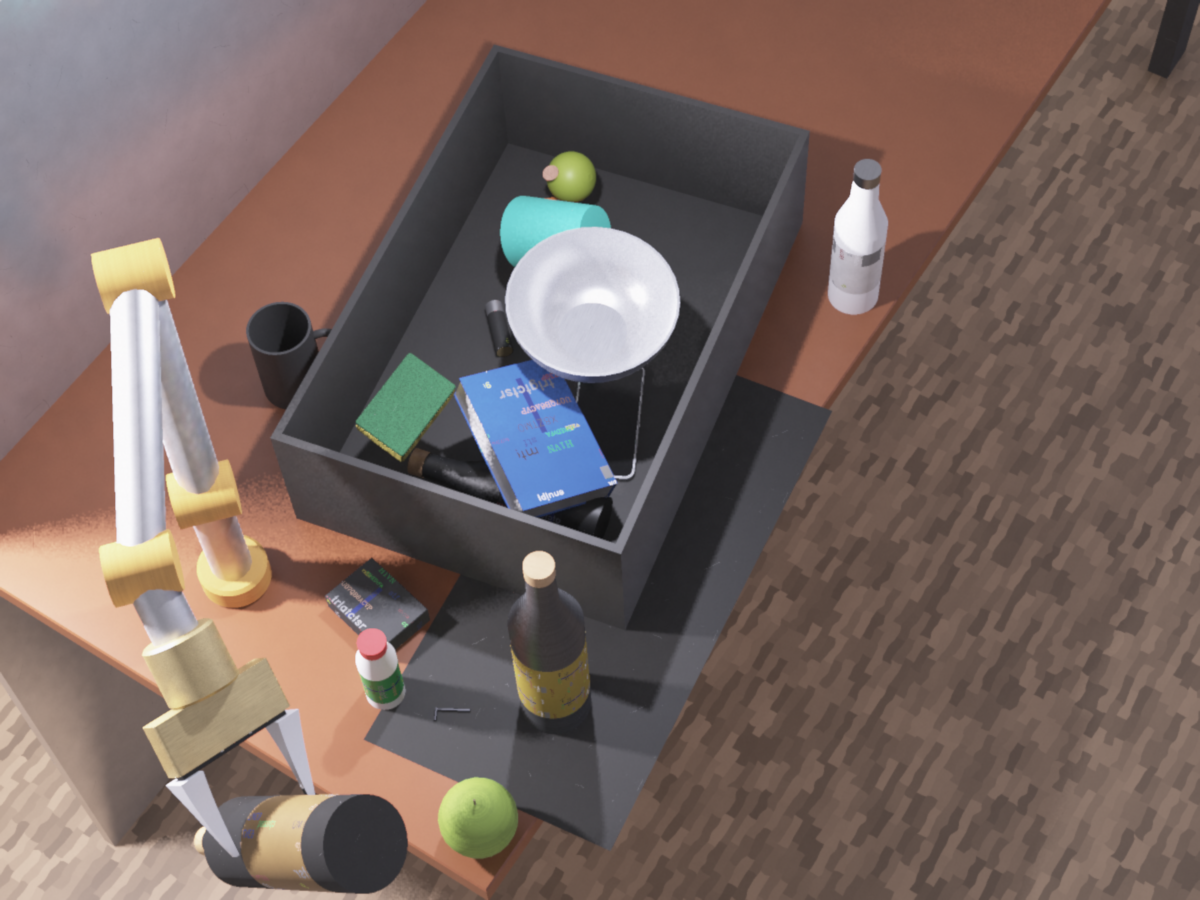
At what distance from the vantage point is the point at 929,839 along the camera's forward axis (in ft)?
9.926

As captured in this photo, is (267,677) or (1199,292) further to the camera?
(1199,292)

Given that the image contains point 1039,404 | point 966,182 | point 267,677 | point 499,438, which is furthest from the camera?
point 1039,404

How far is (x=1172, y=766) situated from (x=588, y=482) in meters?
1.330

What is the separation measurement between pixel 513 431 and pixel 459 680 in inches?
10.83

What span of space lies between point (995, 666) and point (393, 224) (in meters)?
1.368

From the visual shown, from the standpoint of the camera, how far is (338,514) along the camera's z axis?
7.325 ft

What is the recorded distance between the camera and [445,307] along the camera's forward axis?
7.976ft

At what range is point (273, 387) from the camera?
2.329 meters

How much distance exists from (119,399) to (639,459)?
653 mm

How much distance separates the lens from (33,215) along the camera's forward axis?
2184mm

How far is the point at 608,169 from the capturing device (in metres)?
2.530

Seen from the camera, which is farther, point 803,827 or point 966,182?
point 803,827

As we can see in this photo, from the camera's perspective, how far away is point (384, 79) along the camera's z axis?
2.635m

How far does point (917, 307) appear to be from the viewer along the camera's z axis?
3.547 metres

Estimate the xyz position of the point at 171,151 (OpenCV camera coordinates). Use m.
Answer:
(-0.500, -0.348, 2.353)

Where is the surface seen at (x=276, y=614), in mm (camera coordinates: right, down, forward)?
(-356, 181, 2221)
